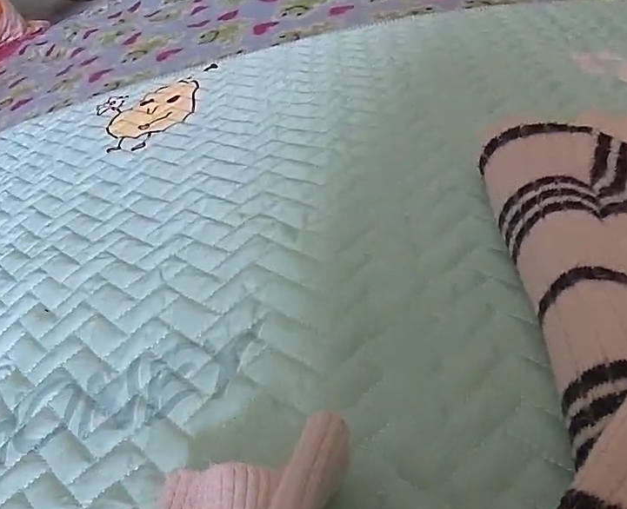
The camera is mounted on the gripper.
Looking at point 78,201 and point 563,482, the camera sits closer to point 563,482.
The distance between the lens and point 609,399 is 15 cm.
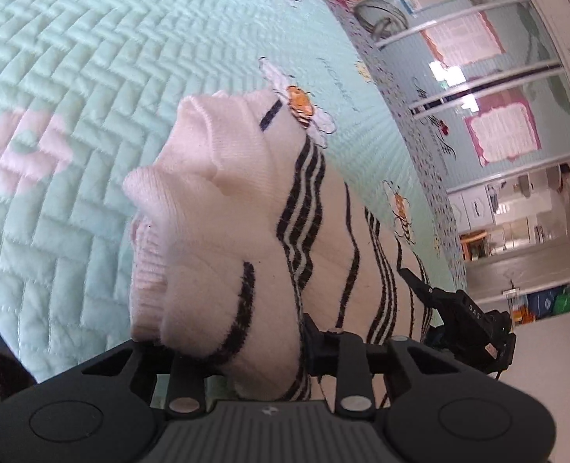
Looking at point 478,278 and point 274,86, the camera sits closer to point 274,86.
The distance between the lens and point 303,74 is 40 cm.
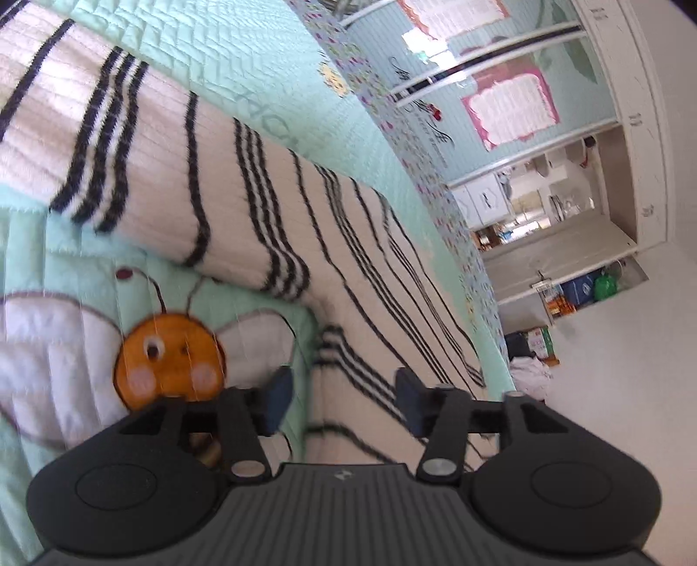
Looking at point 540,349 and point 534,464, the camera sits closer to point 534,464.
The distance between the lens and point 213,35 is 19 cm.
